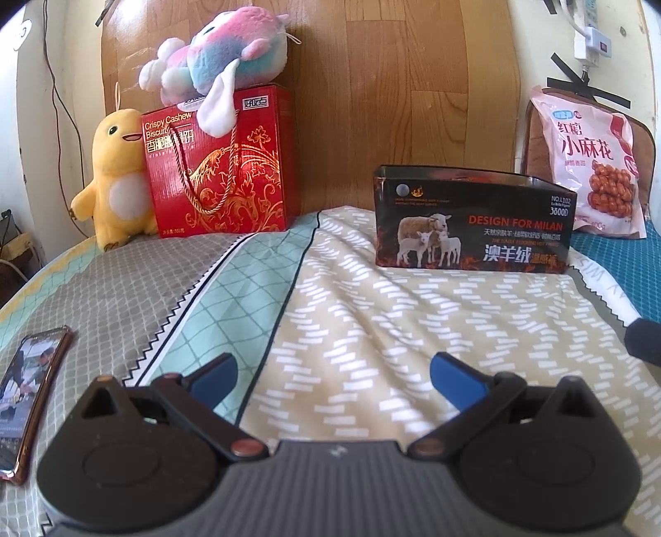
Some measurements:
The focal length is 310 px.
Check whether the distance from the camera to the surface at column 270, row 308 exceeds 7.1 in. Yes
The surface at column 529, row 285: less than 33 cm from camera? Yes
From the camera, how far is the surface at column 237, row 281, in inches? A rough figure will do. 10 in
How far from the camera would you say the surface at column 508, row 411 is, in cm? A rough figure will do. 7 cm
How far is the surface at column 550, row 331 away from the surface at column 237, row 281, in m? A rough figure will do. 0.26 m
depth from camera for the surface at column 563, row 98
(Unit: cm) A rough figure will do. 32 cm
